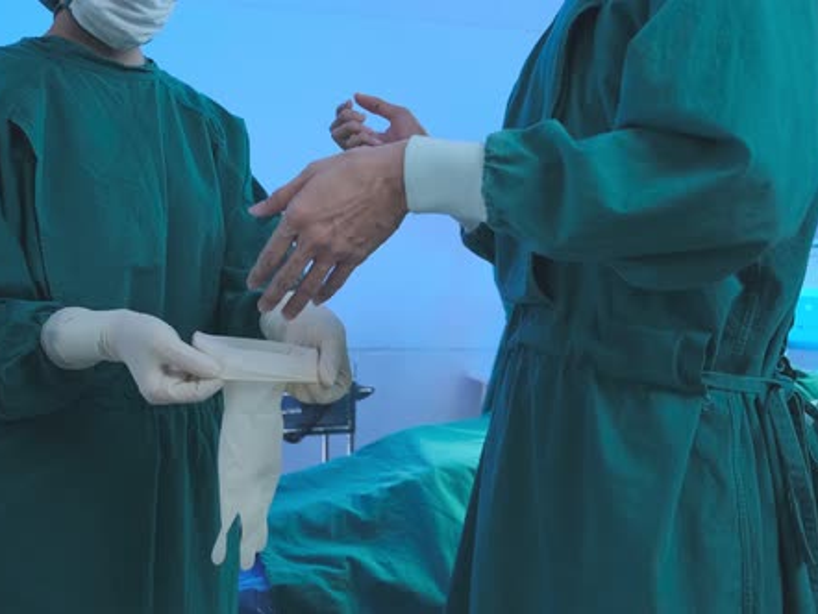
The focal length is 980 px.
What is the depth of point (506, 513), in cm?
100.8
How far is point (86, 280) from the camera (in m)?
1.171
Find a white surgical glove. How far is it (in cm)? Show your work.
Position in the image: (252, 431)
Edges: (241, 566), (260, 341)
Size in pixels = √((260 - 241)² + (566 - 341)²) = 226 px
Physical size ≈ 24.0 cm
Depth = focal length · physical size / size in pixels = 980 · 24.0 / 226 = 104.1 cm
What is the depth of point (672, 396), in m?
0.914
